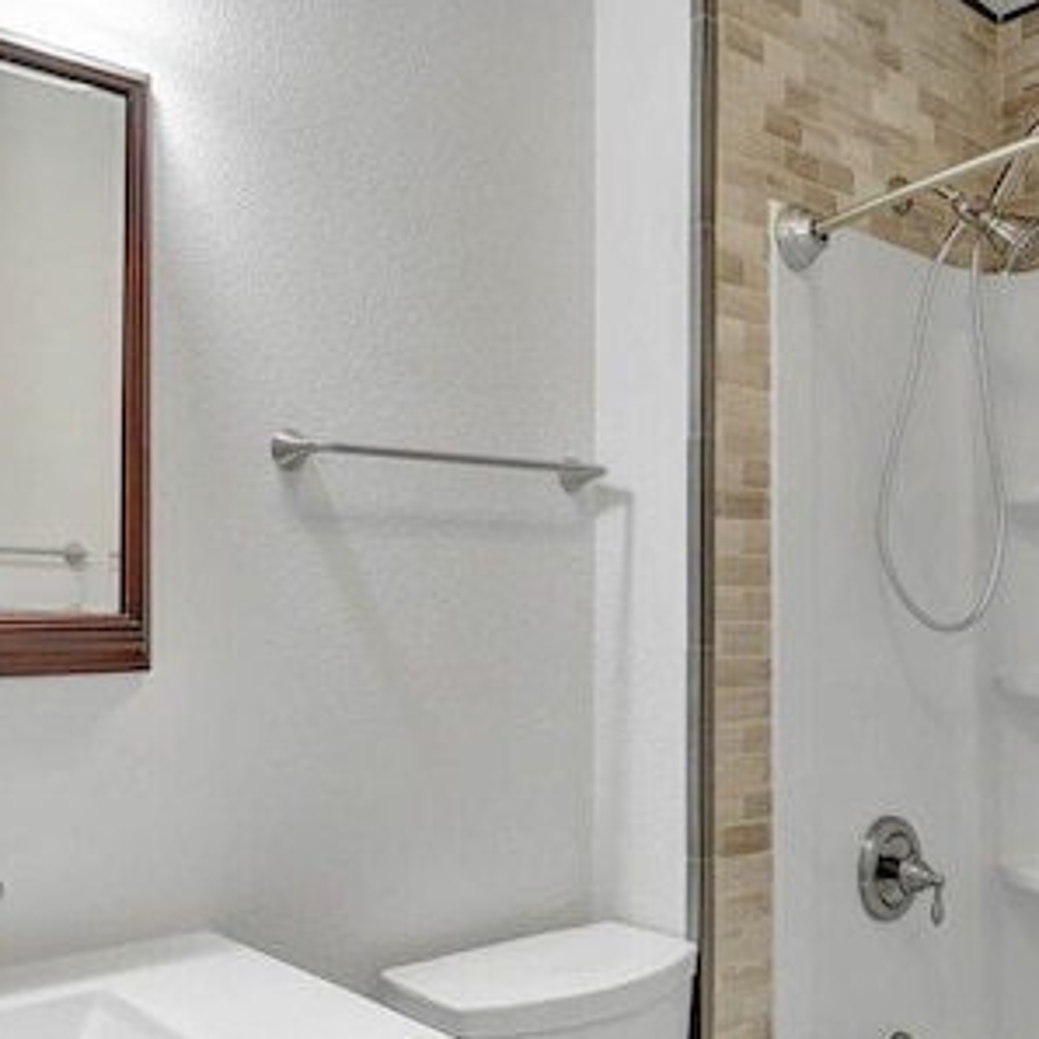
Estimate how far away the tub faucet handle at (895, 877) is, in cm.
195.1
